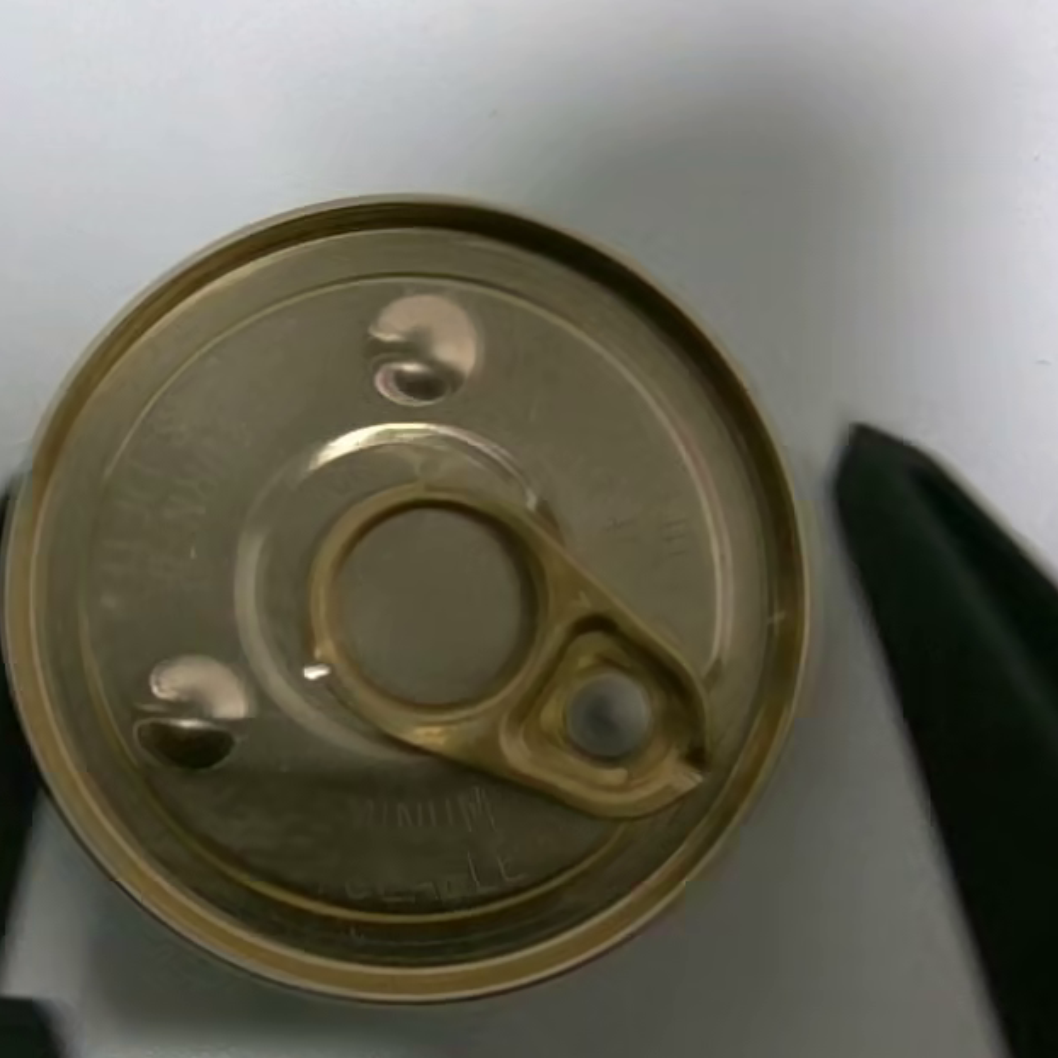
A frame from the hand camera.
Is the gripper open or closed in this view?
Open
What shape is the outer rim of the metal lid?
Round, like a circle
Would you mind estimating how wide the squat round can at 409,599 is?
6.8 cm
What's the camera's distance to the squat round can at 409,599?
9.5 cm
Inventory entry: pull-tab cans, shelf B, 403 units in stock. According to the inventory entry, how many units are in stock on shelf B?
There are 403 units in stock on shelf B.
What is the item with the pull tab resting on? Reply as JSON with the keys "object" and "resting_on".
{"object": "can", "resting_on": "pale grey-white surface"}
